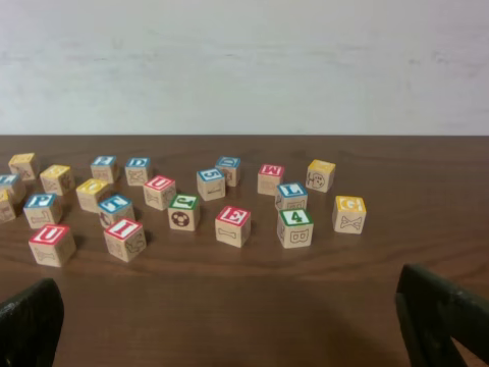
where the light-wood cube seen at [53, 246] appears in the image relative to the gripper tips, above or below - above
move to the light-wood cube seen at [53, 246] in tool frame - 16.6 centimeters to the left, then 12.1 centimeters down, then 19.5 centimeters forward
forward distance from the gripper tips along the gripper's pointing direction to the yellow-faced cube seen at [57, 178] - 32.9 centimeters
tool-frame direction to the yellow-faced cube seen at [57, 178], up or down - down
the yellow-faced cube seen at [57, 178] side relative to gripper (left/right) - left
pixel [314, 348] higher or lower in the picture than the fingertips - lower
